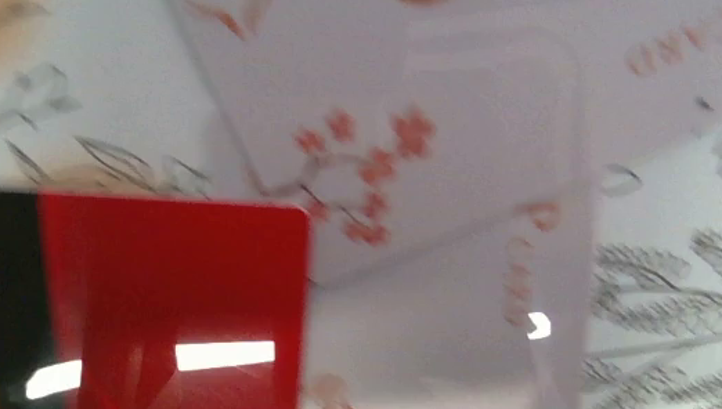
distance camera to pixel [43, 78]: 2.8 in.
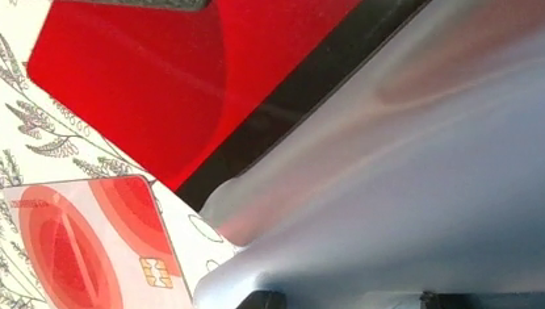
distance camera to pixel [29, 308]: 9.2 in.
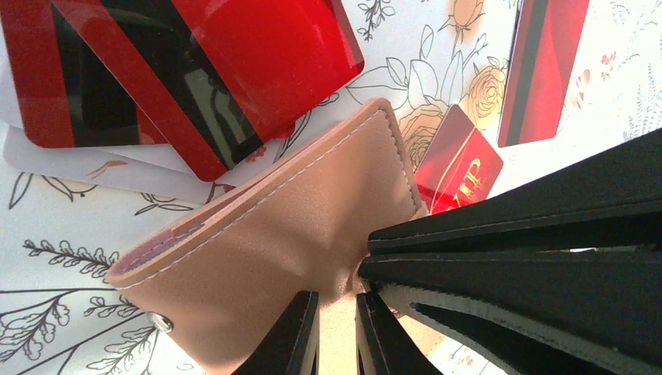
distance camera to pixel [215, 87]: 3.0 in.
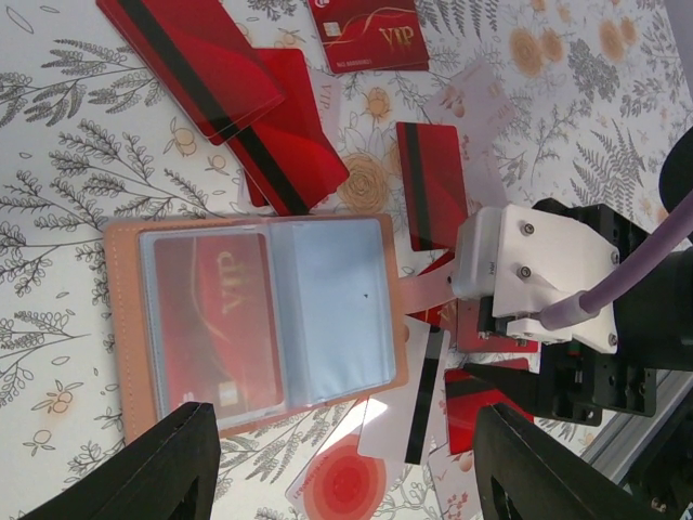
distance camera to pixel [519, 118]: 14.8 in.
